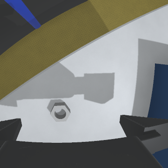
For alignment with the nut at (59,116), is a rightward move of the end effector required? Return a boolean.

false

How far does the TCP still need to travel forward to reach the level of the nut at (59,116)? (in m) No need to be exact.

Approx. 0.02m.

